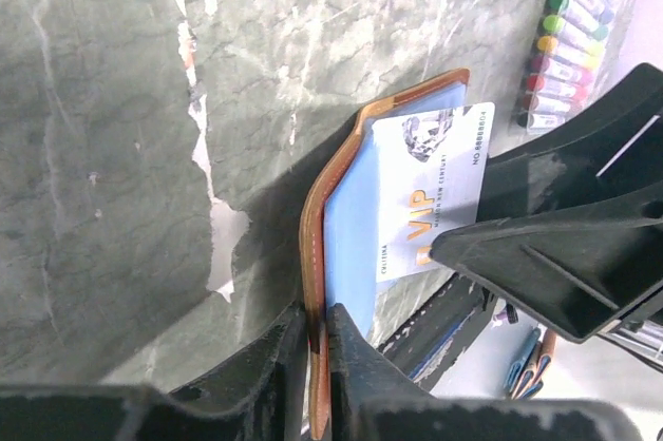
Which side would I find the brown leather cover at [456, 76] on relative to my fingers, left or right? Hmm, right.
How far is the brown leather cover at [456, 76] beyond where the jaws currently end, along the gripper axis, in m? I'd say 0.128 m.
What distance along the pointing axis separates the jaws from the white credit card, in m? 0.074 m in the pointing direction.
Which direction, left or right, aligns the end effector with the white credit card? For the white credit card, it's right.
